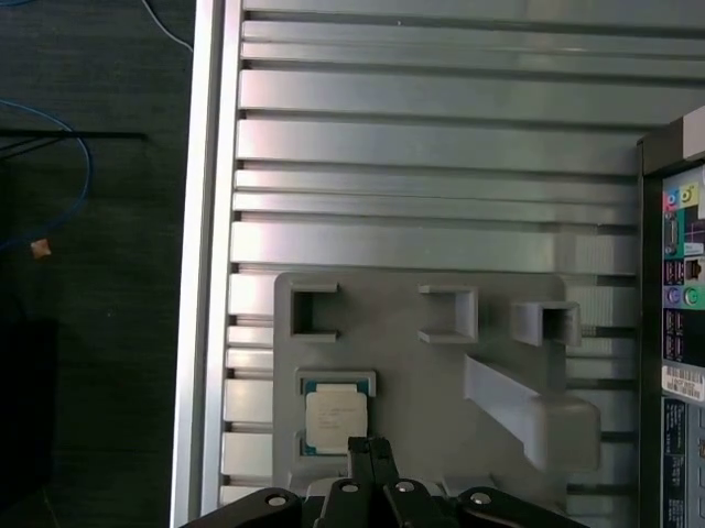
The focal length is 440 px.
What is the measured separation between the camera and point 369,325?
1.059 feet

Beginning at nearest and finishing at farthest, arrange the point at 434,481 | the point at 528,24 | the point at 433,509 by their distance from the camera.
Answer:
the point at 433,509 < the point at 434,481 < the point at 528,24

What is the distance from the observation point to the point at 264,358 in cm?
32.8

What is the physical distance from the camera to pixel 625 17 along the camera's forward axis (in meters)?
0.339

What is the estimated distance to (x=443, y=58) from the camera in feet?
1.108

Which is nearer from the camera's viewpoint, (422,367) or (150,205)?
(422,367)

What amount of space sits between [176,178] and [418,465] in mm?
1092

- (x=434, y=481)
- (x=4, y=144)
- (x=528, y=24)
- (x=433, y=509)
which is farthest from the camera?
(x=4, y=144)

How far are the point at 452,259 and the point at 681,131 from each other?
0.170m

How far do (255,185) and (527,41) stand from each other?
241mm

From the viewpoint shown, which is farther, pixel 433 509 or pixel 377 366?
pixel 377 366

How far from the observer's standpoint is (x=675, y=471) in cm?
30.8

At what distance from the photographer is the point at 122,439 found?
3.804ft

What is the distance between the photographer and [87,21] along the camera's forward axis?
1211mm

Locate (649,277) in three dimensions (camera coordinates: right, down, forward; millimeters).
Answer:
(217, 6, 316)

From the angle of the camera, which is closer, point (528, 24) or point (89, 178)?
point (528, 24)

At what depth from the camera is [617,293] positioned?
1.088 feet

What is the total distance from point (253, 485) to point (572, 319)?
257mm

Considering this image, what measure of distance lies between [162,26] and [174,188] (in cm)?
46.6

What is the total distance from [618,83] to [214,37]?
0.319 m

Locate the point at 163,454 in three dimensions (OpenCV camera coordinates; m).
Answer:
(-0.507, 0.498, 1.157)

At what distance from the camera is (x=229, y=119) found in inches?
13.16

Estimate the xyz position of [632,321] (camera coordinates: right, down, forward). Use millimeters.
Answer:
(215, 40, 331)
